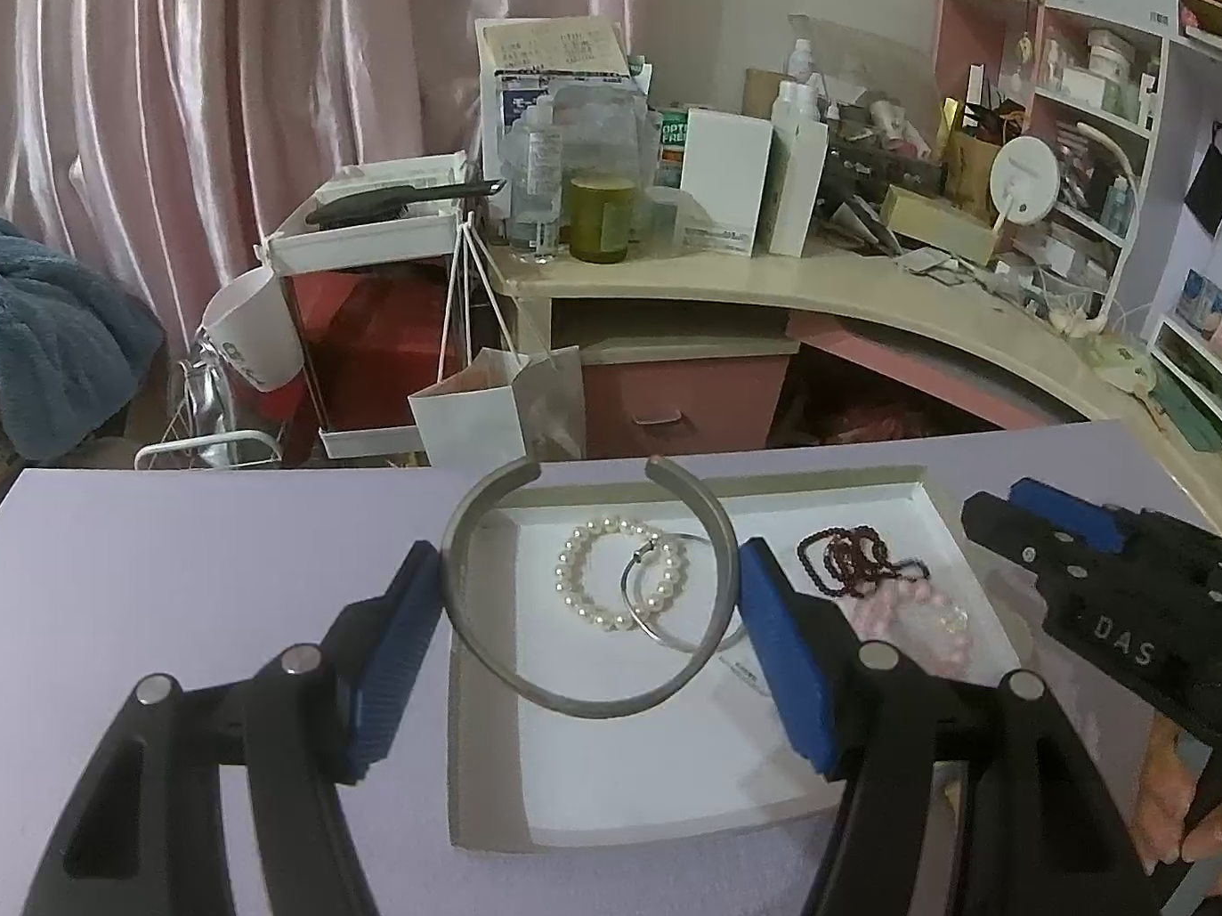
### Seen from the camera, does the pearl charm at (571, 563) appear farther or closer than the shallow white tray at (537, 781)?
Farther

### Is the measured width of the pearl charm below 10 cm? Yes or no?
Yes

### On screen, must the shallow white tray at (537, 781) move down or up to reach the pearl charm?
Up

